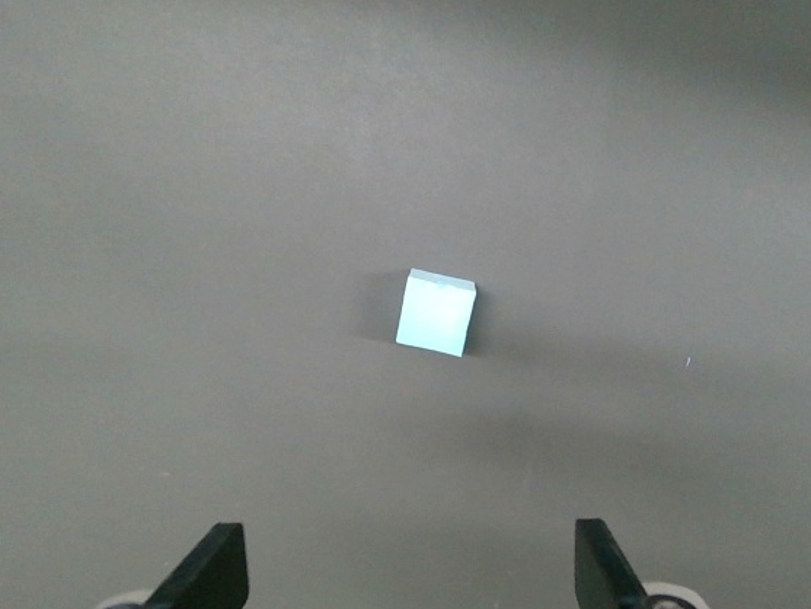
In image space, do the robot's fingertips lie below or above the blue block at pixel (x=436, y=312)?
below
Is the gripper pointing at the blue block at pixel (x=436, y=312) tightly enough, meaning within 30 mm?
no
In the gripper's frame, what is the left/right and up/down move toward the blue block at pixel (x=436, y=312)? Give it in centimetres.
left: 0.1 cm; up: 6.1 cm
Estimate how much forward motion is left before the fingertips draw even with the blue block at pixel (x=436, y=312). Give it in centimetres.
~31.8 cm
